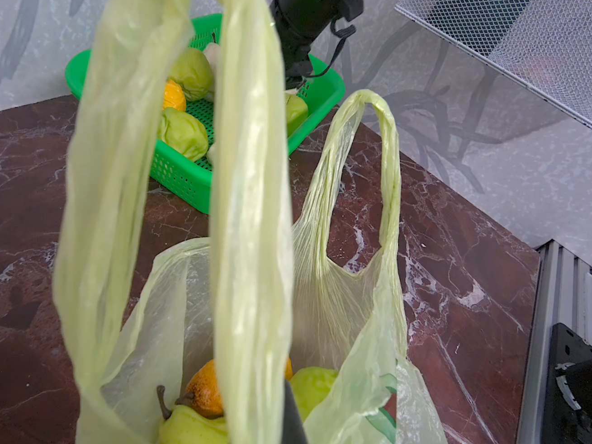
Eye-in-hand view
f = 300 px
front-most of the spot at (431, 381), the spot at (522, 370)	the spot at (431, 381)
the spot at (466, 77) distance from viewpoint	60.9 cm
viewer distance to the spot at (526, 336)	46.5 cm
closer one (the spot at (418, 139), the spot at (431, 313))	the spot at (431, 313)
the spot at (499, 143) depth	62.4 cm
